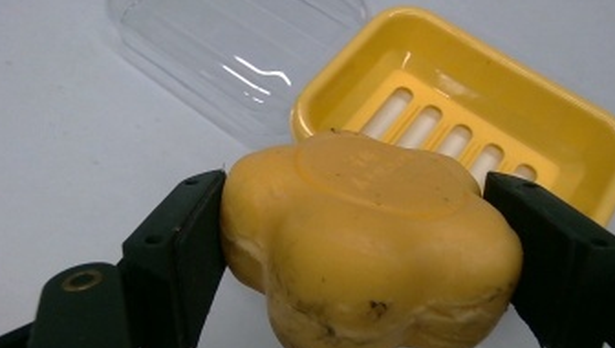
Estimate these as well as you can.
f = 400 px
### Estimate the distance that separates the spot at (66, 189) and the spot at (465, 8). Answer in inches. Digits only.
9.5

### Tell me the distance from the viewpoint to the spot at (66, 189). Answer in inches. Digits only.
7.7

### Need depth of the spot at (50, 264) from the camera. Answer in inches. Digits only.
7.2

### Which object has the greater depth, the spot at (465, 8) or the spot at (582, 143)?
spot at (465, 8)

